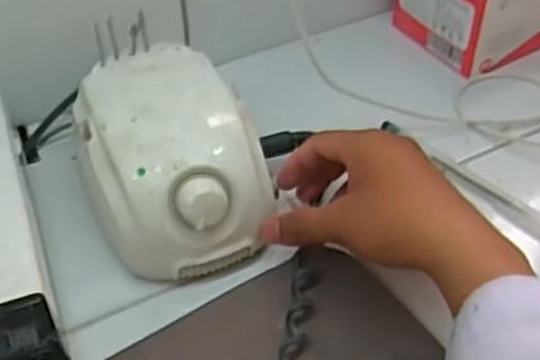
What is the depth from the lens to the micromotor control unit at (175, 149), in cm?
44.1
